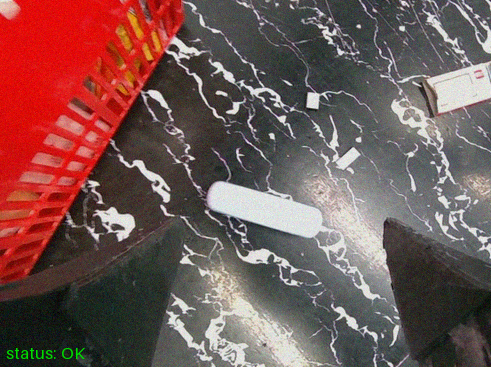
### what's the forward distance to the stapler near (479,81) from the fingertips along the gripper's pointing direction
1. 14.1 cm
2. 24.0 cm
2

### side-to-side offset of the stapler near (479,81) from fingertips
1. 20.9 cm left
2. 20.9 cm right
2

